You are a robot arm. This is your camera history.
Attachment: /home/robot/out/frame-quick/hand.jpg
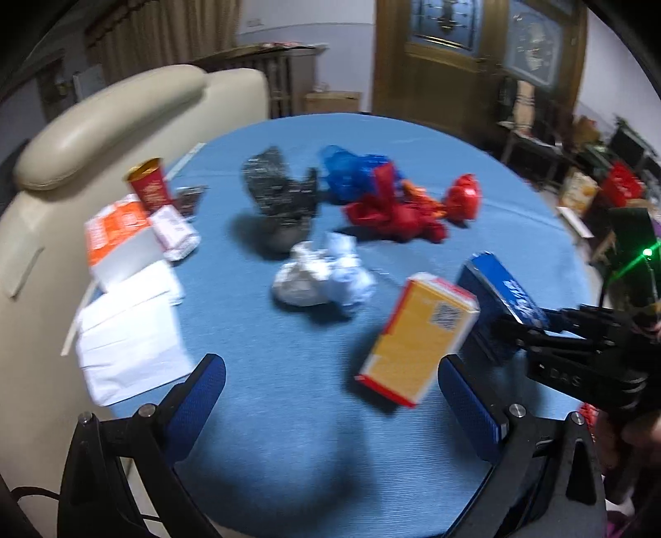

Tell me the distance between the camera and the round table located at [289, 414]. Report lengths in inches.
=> It's 6.8 inches away.
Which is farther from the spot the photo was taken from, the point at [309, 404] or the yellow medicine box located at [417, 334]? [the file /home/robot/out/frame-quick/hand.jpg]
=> Farther: the point at [309, 404]
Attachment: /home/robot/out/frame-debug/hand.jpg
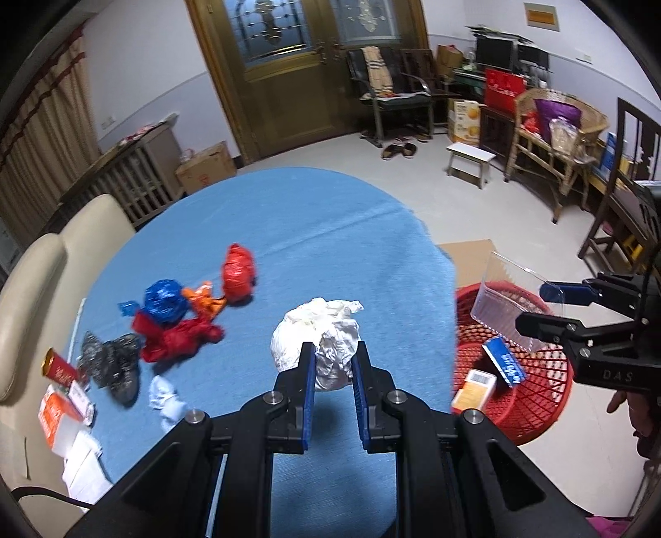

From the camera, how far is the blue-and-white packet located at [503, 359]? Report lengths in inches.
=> Close to 12.1 inches.
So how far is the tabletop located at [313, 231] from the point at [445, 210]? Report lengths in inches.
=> roughly 45.7 inches
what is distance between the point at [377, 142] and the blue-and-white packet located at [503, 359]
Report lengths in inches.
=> I'd say 82.7 inches.
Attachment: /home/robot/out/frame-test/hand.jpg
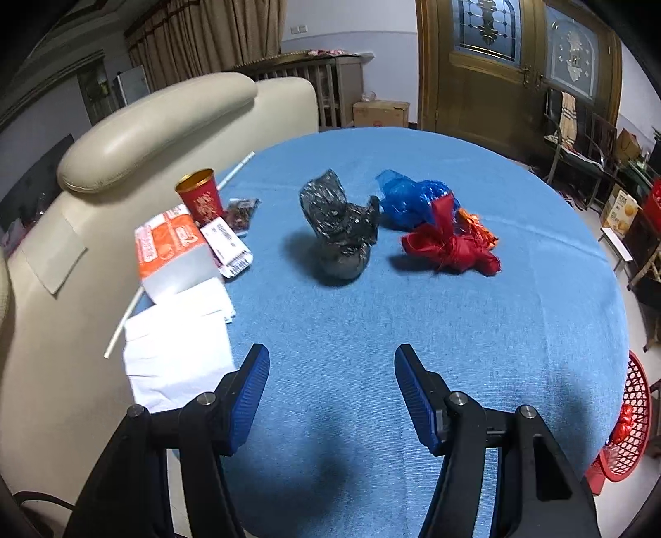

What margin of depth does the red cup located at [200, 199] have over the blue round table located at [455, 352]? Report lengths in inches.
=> By about 4.7 inches.
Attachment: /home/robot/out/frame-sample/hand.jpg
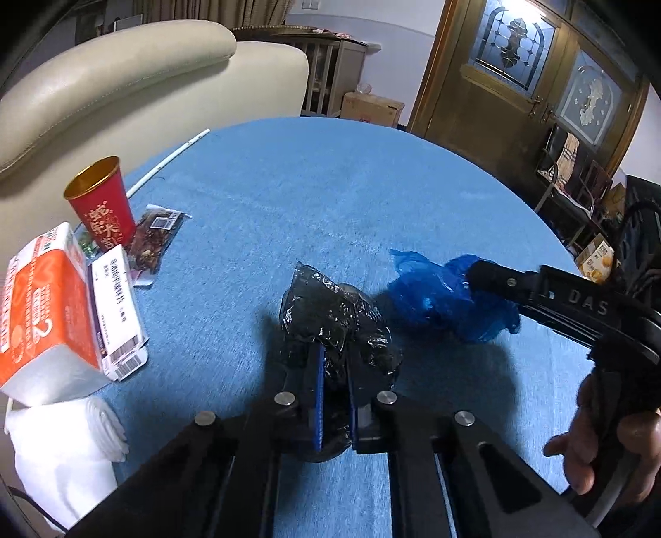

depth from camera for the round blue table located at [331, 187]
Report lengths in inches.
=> About 11.5 inches from the camera.
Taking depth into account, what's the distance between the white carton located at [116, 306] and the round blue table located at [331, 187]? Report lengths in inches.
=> Around 10.2 inches, point to point.
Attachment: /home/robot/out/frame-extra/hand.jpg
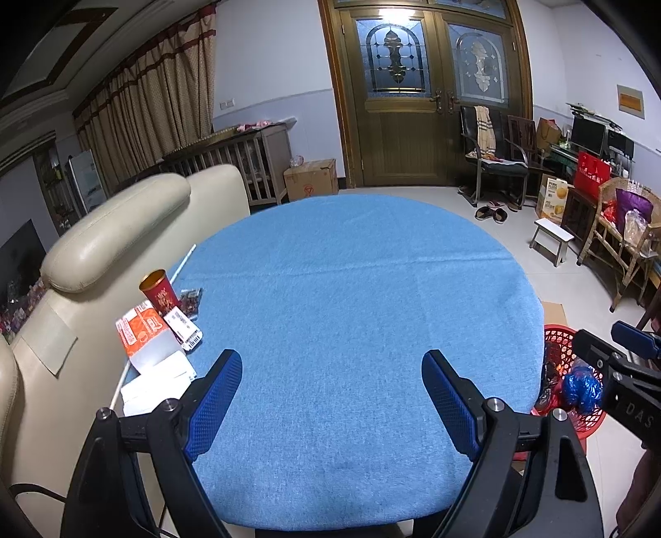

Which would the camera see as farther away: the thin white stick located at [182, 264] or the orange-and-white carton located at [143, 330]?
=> Looks like the thin white stick.
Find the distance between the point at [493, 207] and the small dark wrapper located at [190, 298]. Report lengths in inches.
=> 95.1 inches
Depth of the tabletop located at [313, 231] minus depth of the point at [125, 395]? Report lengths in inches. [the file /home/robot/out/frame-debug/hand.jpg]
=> By about 6.1 inches.
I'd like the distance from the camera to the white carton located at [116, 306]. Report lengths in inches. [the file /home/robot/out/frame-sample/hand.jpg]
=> Looks like 5.5 inches.
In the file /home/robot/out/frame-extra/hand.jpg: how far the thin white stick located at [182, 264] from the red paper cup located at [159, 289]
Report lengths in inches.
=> Around 8.7 inches, point to point.
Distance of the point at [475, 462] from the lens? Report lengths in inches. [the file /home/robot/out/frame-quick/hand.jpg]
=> Roughly 5.5 inches from the viewpoint.
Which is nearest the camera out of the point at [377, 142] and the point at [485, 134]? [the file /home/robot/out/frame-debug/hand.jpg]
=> The point at [485, 134].
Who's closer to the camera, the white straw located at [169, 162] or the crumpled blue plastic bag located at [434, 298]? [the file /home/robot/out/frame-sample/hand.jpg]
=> The nearer one is the crumpled blue plastic bag.
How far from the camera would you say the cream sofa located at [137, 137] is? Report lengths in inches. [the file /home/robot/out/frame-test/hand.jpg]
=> Roughly 10.8 inches from the viewpoint.
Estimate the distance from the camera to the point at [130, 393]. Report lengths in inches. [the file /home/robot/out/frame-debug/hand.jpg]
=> It's roughly 9.6 inches from the lens.
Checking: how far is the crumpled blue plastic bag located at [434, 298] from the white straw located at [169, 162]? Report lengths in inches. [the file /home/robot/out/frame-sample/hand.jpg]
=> I get 15.3 inches.
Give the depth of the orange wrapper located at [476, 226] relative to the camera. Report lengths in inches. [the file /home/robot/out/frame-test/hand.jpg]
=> Roughly 10.9 inches from the viewpoint.
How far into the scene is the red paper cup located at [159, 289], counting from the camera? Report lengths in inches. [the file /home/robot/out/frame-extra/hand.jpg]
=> 15.4 inches from the camera.
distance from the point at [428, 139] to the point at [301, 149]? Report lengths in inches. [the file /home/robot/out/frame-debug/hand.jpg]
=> They're about 48.3 inches apart.
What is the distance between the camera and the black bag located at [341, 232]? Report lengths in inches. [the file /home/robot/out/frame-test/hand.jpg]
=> Close to 9.6 inches.
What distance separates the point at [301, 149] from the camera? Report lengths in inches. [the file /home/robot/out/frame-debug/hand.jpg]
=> It's about 88.9 inches away.
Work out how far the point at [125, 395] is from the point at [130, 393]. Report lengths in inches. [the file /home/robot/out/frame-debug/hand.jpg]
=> approx 0.4 inches
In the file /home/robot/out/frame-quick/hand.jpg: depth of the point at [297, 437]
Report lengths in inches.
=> Estimated at 6.4 inches.
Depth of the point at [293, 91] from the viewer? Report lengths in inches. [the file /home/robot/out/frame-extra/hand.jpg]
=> Roughly 76.1 inches.
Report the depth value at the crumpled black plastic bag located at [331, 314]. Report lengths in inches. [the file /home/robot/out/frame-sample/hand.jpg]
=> 5.0 inches from the camera.
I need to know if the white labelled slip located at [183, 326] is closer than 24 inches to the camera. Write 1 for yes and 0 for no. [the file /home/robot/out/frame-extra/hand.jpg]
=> 1
